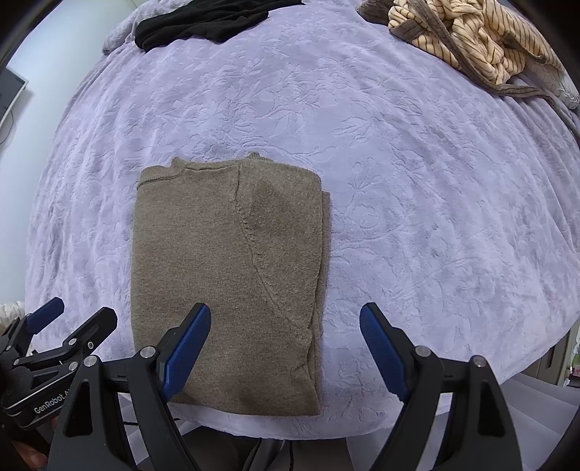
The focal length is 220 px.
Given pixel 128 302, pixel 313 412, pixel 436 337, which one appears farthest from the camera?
pixel 128 302

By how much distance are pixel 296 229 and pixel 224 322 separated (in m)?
0.113

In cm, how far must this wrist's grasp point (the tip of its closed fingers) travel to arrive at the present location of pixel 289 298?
7.4

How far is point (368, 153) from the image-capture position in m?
0.260

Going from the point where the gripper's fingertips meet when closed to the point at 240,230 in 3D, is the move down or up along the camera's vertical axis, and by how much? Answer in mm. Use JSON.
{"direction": "up", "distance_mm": 53}

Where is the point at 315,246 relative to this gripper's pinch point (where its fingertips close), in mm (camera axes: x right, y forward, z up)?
(28, 85, 37)

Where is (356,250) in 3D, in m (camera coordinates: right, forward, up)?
(0.080, 0.240, -0.004)

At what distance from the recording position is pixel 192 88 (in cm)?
31.0

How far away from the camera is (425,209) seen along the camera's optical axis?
0.237 metres

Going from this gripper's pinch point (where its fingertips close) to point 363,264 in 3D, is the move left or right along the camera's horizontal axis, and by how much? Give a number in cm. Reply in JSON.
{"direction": "right", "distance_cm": 8.6}

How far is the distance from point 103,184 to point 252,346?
0.378m

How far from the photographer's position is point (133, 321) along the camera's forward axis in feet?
0.634

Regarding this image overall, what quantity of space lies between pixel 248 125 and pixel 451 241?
320mm

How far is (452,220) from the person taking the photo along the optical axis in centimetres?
23.2

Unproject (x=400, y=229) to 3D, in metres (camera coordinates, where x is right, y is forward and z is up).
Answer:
(0.137, 0.238, 0.021)

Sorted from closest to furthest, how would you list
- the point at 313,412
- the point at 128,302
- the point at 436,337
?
the point at 313,412
the point at 436,337
the point at 128,302

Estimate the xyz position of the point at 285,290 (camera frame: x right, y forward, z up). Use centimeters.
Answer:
(0.1, 20.4, -4.0)

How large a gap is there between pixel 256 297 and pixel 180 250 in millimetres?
91

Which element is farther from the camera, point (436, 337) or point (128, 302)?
point (128, 302)

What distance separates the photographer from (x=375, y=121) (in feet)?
0.874

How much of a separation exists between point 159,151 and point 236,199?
0.671 ft

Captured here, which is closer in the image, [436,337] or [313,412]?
[313,412]

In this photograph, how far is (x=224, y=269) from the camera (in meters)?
0.206

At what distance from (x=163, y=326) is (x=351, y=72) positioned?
450 mm

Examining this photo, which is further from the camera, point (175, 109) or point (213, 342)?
point (175, 109)

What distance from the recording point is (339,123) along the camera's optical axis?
0.272m

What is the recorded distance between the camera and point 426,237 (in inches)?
9.14
